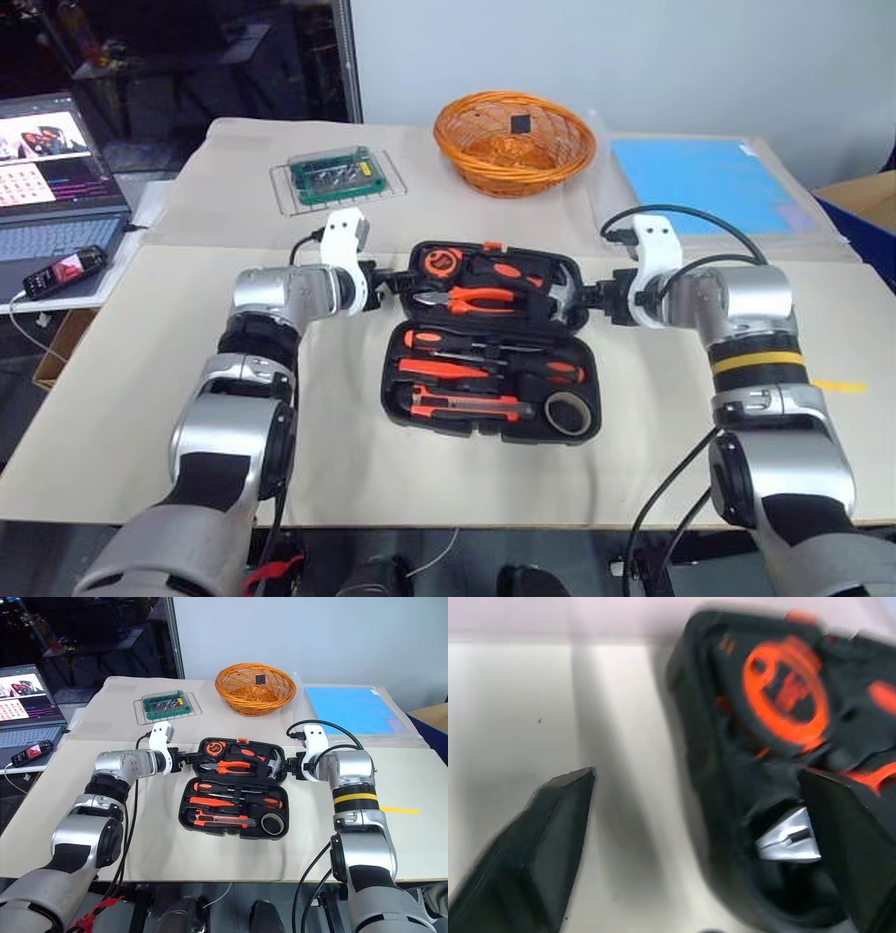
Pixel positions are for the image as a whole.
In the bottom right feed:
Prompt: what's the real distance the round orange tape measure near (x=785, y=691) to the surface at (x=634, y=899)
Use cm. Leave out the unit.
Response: 10.5

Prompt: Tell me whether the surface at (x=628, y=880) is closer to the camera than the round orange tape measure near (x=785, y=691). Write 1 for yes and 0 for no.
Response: 1

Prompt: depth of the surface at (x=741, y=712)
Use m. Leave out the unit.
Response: 0.120

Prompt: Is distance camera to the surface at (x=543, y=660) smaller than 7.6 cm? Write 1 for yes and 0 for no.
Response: 0

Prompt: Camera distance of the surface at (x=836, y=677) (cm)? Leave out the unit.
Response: 15.5

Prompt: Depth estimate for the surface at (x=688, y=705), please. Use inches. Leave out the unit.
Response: 5.0

